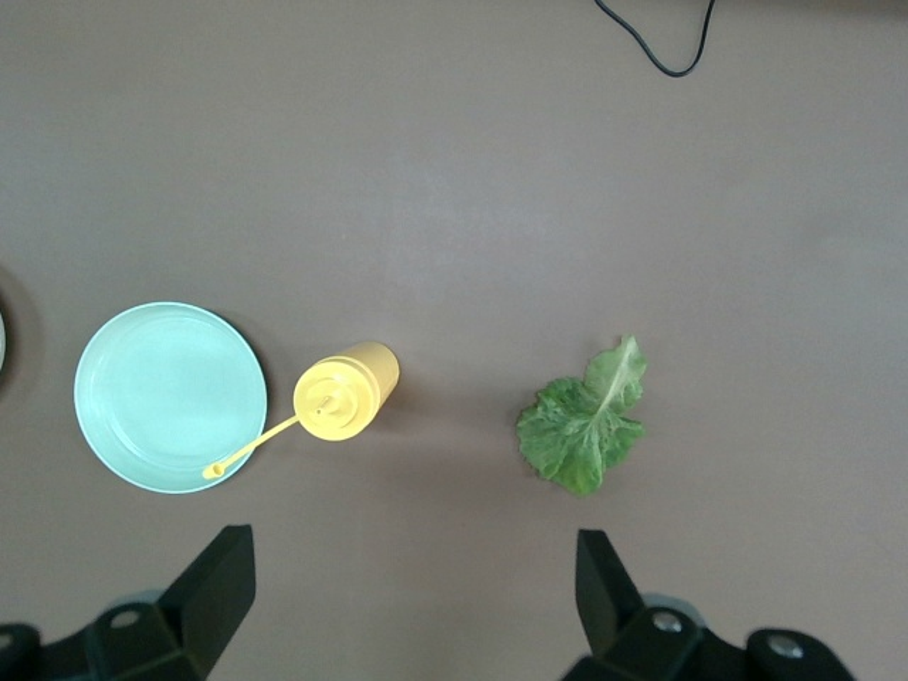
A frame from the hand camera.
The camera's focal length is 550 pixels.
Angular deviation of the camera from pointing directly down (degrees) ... 5 degrees
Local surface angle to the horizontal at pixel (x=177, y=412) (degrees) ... 1 degree
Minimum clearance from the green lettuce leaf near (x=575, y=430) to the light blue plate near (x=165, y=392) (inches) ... 10.3 inches
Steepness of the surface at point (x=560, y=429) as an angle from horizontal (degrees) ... 9 degrees
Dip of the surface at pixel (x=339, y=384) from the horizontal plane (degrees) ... 20 degrees
